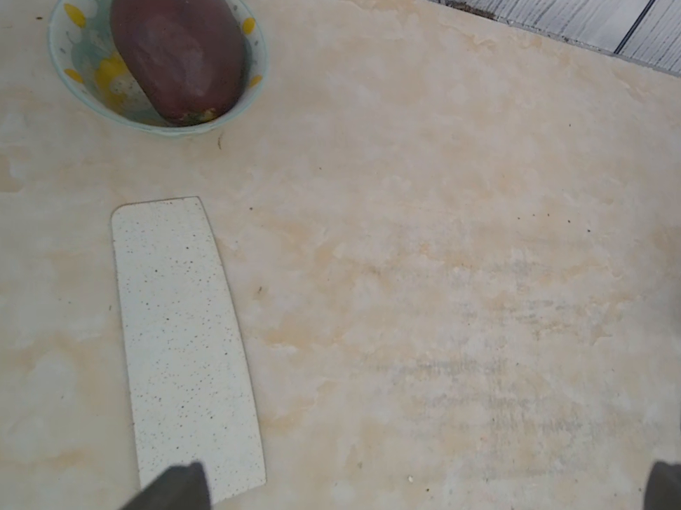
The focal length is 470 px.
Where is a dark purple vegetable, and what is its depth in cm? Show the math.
Position in the image: (179, 41)
Opposite edges: (130, 72), (230, 12)
Apparent size = √((230 - 130)² + (72 - 12)²) = 117 px
Actual size ≈ 6.8 cm
Depth = focal length · actual size / apparent size = 470 · 6.8 / 117 = 27.3 cm
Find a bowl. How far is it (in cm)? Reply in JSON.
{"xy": [85, 59], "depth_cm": 28.8}
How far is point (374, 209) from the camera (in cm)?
36.5
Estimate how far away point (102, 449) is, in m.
0.258
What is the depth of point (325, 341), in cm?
32.0
